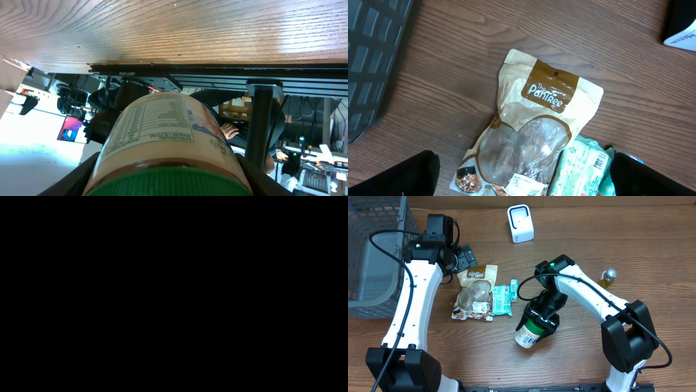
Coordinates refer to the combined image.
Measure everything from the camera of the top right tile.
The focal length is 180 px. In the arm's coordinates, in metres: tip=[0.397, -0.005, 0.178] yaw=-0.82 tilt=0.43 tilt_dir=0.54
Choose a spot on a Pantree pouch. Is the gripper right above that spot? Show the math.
Pantree pouch: at (537, 125)
Spot straight below the gripper: (511, 119)
Offset right in the image ~ 0.037 m
Offset up in the image ~ -0.010 m
Image right, in the arm's axes = (cos(yaw), sin(yaw)) = (cos(-0.82), sin(-0.82)) = (0.682, -0.731)
Image up, in the arm's axes = (-sin(yaw), cos(yaw)) = (0.731, 0.682)
Move = offset right * image right + offset up * image up = 0.037 * (0.682, -0.731) + (-0.010) * (0.731, 0.682) = (0.018, -0.034) m
Goal = tip + move = (0.397, -0.005) + (0.018, -0.034) = (0.415, -0.039) m
Length of the move = sqrt(0.018**2 + (-0.034)**2) = 0.038 m
Lined up (within 0.02 m)? 0.038 >= 0.02, so no
